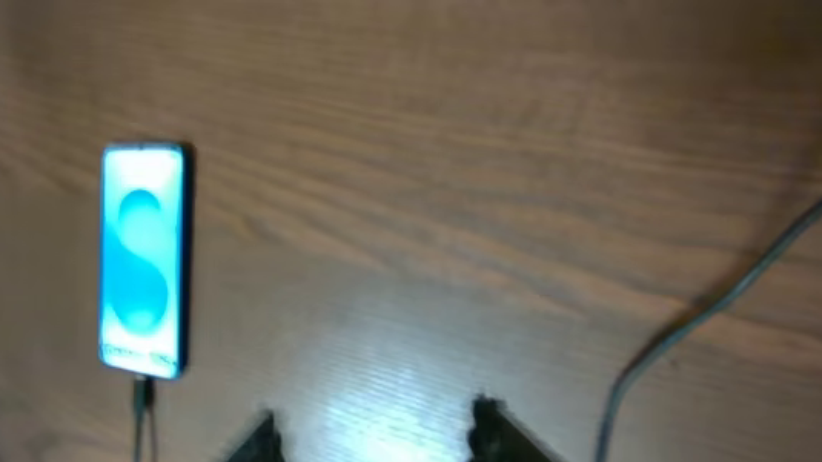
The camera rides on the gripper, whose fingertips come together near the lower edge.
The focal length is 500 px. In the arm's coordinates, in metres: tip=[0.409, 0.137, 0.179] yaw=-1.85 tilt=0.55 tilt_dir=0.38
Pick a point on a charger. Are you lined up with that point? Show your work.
Charger: at (689, 332)
Spot straight below the gripper: (485, 337)
Gap right in the image ~ 0.095 m
Gap up in the image ~ 0.007 m
Image right, in the arm's axes = (cos(yaw), sin(yaw)) = (cos(-1.85), sin(-1.85)) = (-0.276, -0.961)
Image up, in the arm's axes = (-sin(yaw), cos(yaw)) = (0.961, -0.276)
Move = gap right * image right + gap up * image up = 0.095 * (-0.276, -0.961) + 0.007 * (0.961, -0.276) = (-0.019, -0.093) m
Goal = tip + move = (0.409, 0.137) + (-0.019, -0.093) = (0.390, 0.044) m
Distance to move = sqrt((-0.019)**2 + (-0.093)**2) = 0.095 m
Lined up (within 0.02 m)? 0.095 >= 0.02, so no
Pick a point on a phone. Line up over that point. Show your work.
Phone: at (146, 257)
Spot straight below the gripper: (485, 337)
Gap right in the image ~ -0.227 m
Gap up in the image ~ 0.044 m
Image right, in the arm's axes = (cos(yaw), sin(yaw)) = (cos(-1.85), sin(-1.85)) = (-0.276, -0.961)
Image up, in the arm's axes = (-sin(yaw), cos(yaw)) = (0.961, -0.276)
Move = gap right * image right + gap up * image up = -0.227 * (-0.276, -0.961) + 0.044 * (0.961, -0.276) = (0.105, 0.206) m
Goal = tip + move = (0.409, 0.137) + (0.105, 0.206) = (0.514, 0.343) m
Distance to move = sqrt(0.105**2 + 0.206**2) = 0.231 m
Lined up before moving (within 0.02 m)? 0.231 >= 0.02, so no
